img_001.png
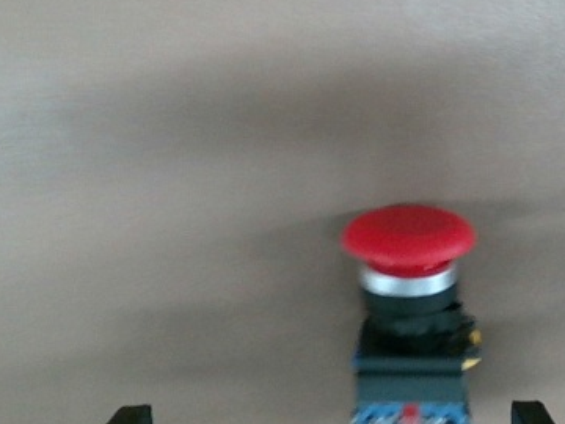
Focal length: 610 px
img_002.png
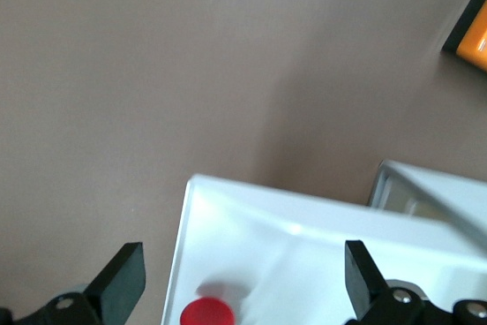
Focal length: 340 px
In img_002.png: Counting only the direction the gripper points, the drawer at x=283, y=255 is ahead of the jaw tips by 81 mm.
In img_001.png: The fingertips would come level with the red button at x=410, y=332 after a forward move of 15 mm.
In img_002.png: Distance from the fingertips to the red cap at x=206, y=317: 113 mm.
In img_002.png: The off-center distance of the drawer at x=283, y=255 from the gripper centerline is 24 mm right.
